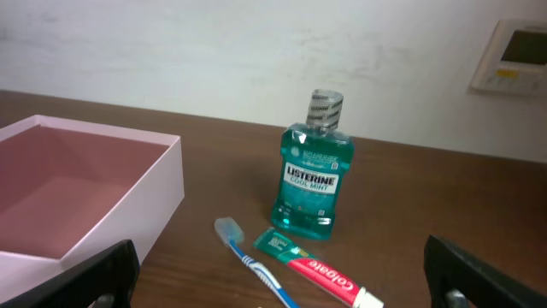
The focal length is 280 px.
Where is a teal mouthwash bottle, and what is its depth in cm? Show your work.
Location: (316, 146)
Endpoints: (281, 153), (346, 171)
Size in the image = sqrt((346 - 281)^2 + (171 - 153)^2) = 67 px
Real size ≈ 7.1 cm
Depth = focal length * real size / size in the image = 280 * 7.1 / 67 = 29.7 cm
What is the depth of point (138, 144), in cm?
34.7
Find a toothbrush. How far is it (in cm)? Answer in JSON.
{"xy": [228, 230], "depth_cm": 32.5}
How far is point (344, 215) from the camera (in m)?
0.386
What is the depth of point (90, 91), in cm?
64.5
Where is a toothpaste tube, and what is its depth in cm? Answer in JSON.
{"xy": [272, 243], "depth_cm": 31.2}
